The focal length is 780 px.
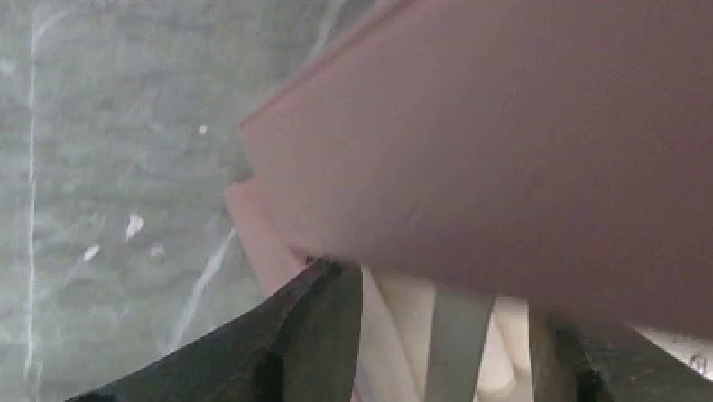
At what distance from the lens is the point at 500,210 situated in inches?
3.86

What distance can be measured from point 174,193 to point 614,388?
0.175 m

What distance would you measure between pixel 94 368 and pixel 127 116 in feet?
0.238

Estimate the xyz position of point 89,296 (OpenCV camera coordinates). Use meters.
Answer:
(-0.073, 0.026, 0.232)

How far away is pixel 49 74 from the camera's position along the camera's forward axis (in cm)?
21.9

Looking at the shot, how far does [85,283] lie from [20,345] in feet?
0.075

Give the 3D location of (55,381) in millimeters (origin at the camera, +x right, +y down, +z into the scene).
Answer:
(-83, 50, 233)

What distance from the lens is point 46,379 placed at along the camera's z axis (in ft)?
0.762

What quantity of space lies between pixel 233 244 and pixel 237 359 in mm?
151

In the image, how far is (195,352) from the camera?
9.6 centimetres

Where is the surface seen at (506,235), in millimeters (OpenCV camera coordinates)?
(19, 4, 98)

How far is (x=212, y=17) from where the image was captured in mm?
230

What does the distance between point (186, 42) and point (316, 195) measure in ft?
0.330

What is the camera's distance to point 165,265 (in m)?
0.237

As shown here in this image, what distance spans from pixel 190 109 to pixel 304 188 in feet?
0.299

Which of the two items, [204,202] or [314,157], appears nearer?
[314,157]

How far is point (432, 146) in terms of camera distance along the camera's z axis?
4.24 inches

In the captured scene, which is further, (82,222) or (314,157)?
(82,222)

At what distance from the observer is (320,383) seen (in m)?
0.111

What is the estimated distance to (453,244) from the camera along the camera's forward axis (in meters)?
0.110
